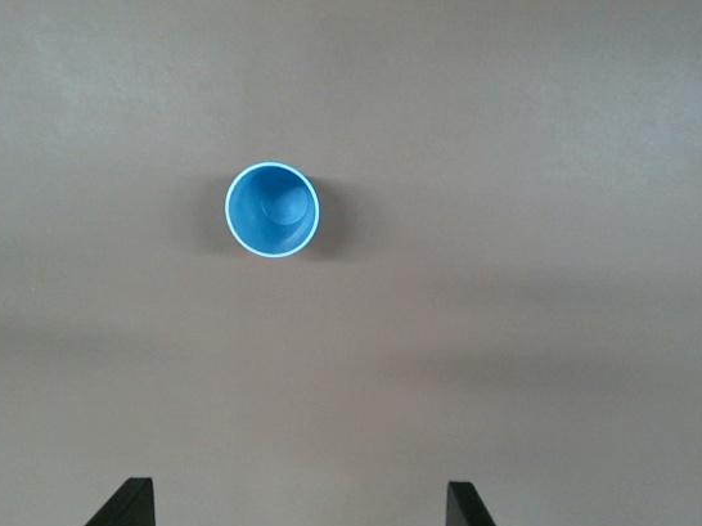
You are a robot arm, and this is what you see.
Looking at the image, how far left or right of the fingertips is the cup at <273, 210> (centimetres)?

5.2 to the left

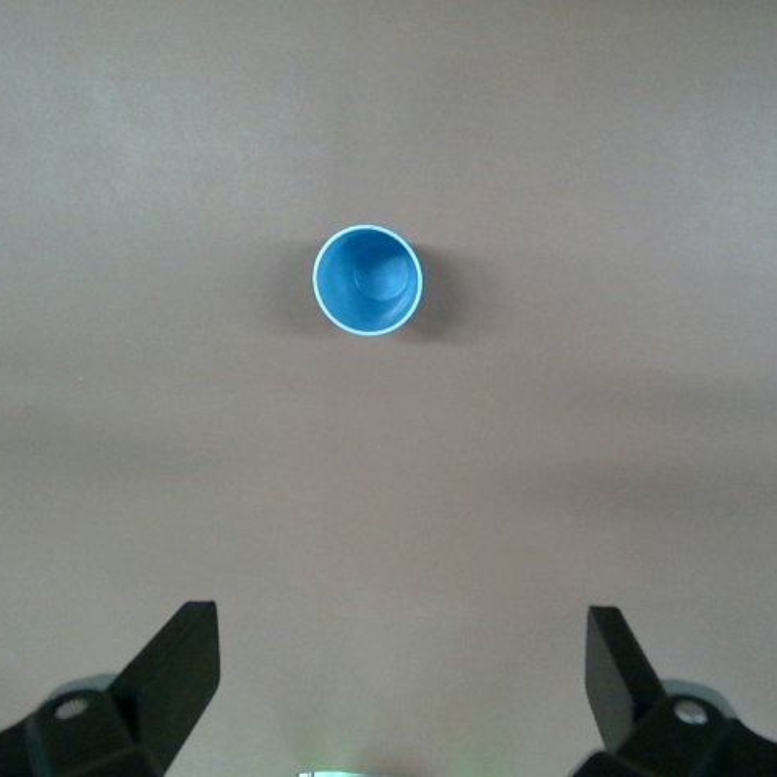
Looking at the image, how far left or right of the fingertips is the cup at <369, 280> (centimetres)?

5.5 to the left

